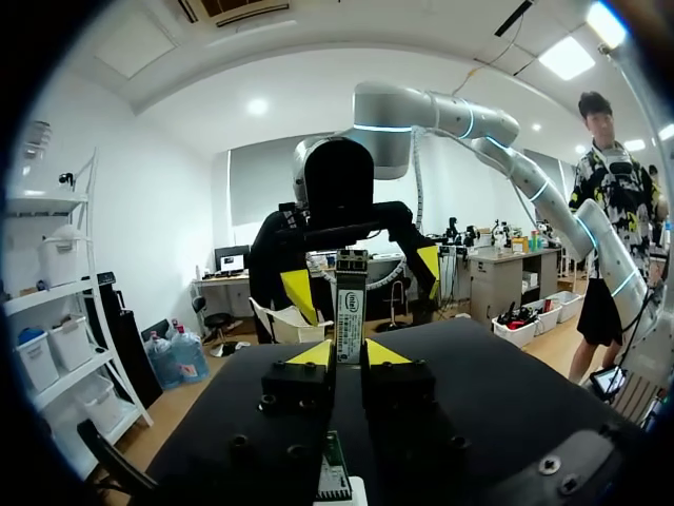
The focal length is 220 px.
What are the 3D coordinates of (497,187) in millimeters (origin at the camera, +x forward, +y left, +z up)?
(2746, -2343, 1101)

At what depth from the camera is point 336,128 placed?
2.766 metres

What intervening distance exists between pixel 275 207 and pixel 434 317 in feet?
8.259

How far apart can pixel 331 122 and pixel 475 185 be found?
2.271 metres

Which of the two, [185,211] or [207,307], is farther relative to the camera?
[207,307]

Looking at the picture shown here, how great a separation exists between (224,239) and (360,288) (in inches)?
132.81

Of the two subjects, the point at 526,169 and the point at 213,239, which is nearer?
the point at 526,169

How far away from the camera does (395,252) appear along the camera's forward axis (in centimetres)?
283.2

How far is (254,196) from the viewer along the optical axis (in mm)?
2919

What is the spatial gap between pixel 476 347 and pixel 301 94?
2.529 metres

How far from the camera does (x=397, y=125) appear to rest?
0.950 ft

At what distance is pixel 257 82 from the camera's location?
4.884ft

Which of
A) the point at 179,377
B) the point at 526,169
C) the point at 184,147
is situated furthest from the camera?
the point at 184,147

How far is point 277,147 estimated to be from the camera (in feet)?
9.320

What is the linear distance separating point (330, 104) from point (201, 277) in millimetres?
2650

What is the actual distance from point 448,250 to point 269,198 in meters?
2.428

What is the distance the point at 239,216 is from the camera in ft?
9.616

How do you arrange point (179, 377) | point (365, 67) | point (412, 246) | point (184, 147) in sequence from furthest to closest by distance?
point (184, 147)
point (365, 67)
point (179, 377)
point (412, 246)

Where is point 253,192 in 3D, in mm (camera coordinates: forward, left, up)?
(2913, 1359, 948)

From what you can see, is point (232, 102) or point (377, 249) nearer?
point (232, 102)

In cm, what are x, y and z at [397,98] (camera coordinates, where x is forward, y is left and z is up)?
(26.4, -7.6, 23.9)

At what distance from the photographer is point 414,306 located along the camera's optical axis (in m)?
2.411

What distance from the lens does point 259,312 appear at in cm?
137.7
